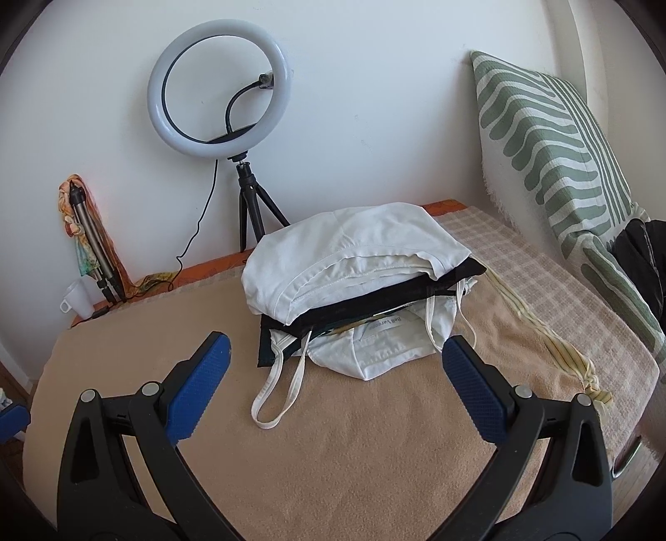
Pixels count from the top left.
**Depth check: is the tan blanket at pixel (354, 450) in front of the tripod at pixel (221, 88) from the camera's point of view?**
Yes

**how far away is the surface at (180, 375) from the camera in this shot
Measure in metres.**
The surface at (180, 375) sits about 0.071m away.

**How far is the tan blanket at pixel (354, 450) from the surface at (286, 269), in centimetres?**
approx 20.9cm

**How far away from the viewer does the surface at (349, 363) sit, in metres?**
0.250m, roughly.

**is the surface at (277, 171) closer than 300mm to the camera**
No

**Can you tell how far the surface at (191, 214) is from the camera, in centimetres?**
47.8cm.

